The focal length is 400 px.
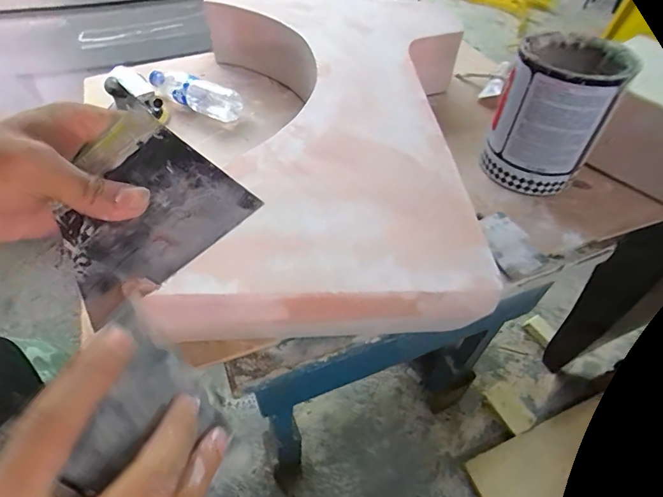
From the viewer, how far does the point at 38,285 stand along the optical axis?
1.40 metres

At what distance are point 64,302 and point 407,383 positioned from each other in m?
1.20

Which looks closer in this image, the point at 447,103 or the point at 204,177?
the point at 204,177

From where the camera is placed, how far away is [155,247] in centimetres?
23.6

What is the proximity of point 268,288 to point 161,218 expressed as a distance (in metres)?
0.15

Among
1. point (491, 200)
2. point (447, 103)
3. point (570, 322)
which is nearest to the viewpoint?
point (491, 200)

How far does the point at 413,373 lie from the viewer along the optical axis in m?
1.25

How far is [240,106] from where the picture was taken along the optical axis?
79.6 cm

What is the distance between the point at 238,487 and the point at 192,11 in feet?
4.79

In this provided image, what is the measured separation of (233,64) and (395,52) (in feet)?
1.33

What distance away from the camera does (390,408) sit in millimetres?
1181

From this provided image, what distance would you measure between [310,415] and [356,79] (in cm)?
91.7

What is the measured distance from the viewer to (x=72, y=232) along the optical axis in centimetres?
24.0

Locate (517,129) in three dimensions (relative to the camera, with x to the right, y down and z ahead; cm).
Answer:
(29.1, -18.6, 62.4)

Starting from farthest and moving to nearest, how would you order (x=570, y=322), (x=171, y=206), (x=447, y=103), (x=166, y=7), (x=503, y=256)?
1. (x=166, y=7)
2. (x=570, y=322)
3. (x=447, y=103)
4. (x=503, y=256)
5. (x=171, y=206)

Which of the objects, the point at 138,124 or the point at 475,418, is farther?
the point at 475,418

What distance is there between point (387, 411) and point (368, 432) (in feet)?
0.27

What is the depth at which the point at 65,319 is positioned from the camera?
1.37m

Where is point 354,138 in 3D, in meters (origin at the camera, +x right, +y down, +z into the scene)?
(0.031, -0.150, 0.546)

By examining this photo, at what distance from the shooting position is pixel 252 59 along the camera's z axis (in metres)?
0.91

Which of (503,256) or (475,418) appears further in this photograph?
(475,418)

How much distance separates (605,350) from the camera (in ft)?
4.36

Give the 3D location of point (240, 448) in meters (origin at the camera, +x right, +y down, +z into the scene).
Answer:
(-0.248, 0.541, 1.085)
